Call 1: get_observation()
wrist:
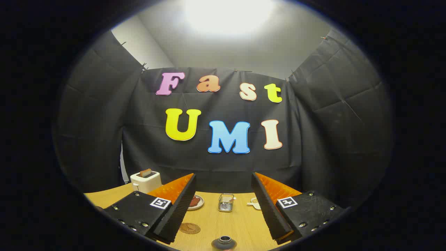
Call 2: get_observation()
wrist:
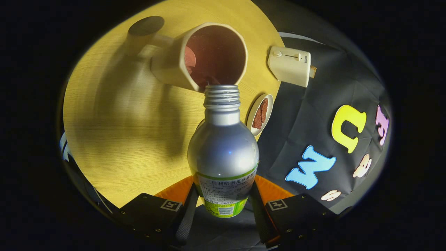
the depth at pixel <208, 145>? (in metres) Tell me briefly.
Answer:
Estimated at 0.079 m.
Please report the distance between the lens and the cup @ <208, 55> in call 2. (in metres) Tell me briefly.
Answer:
It's 0.151 m away.
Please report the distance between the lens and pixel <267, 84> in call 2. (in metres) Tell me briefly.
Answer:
The camera is 0.452 m from pixel <267, 84> in call 2.
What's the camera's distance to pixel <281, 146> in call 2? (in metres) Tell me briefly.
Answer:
The camera is 0.694 m from pixel <281, 146> in call 2.
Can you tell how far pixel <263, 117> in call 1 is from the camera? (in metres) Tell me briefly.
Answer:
About 0.933 m.
